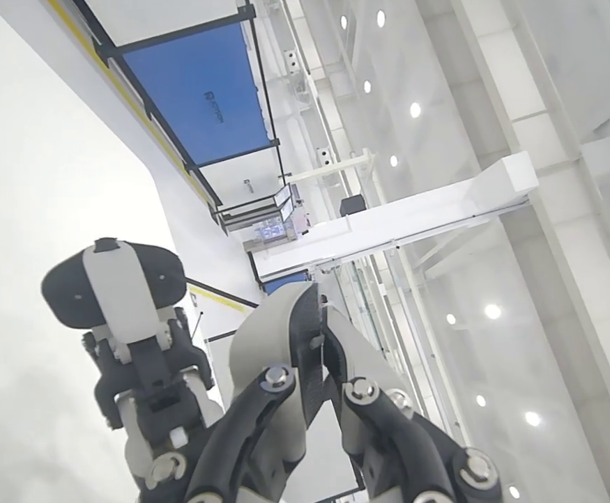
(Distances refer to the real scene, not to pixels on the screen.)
Going straight from the point at <346, 28> to the point at <476, 51> covers 2.93 metres.
From the point at <38, 60> to the point at <566, 130> it is 3.87 metres.
The point at <476, 51> lies at roughly 3.47 metres from the camera.
The distance between the lens and the point at <566, 130> is 3.01 metres.
